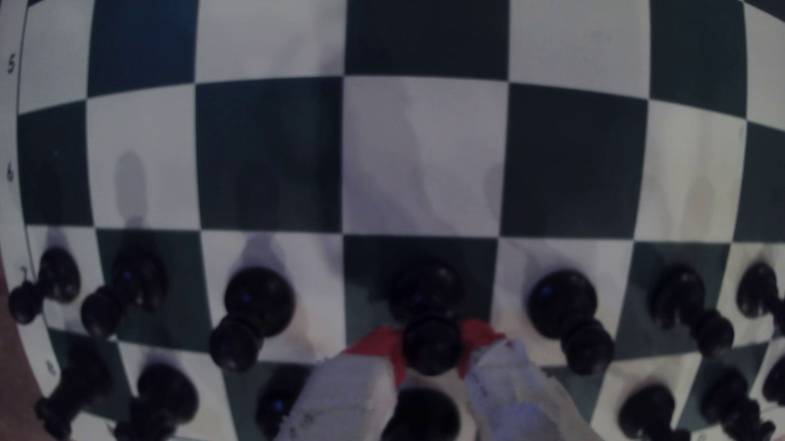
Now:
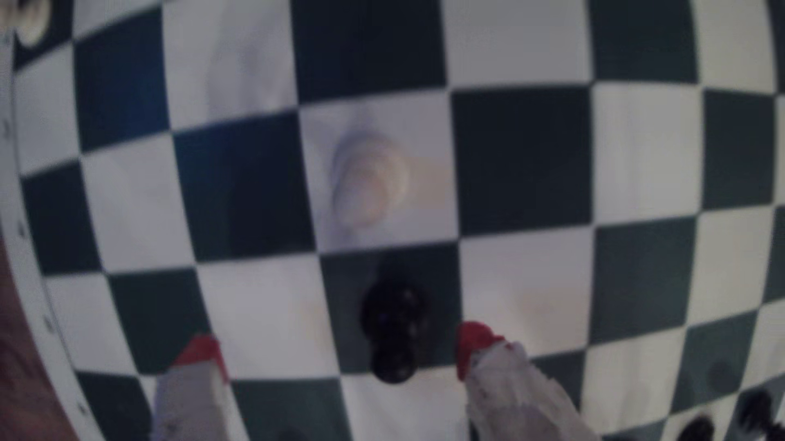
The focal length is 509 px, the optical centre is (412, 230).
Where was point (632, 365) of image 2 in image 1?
[693, 148]
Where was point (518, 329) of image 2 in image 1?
[570, 52]
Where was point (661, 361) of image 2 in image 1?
[722, 156]
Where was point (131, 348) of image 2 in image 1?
[93, 65]
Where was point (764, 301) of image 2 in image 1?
out of view
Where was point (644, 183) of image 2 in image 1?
out of view
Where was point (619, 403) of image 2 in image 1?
[680, 200]
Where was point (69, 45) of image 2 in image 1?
out of view
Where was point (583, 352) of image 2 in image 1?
[641, 107]
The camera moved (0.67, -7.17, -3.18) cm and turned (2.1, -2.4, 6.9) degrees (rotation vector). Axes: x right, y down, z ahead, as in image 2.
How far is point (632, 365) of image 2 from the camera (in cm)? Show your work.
Match in image 1: (693, 148)
Lens distortion: too large to triangulate
Depth ≈ 14.5 cm
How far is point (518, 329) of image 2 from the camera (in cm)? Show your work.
Match in image 1: (570, 52)
Lens distortion: too large to triangulate
Depth ≈ 14.0 cm
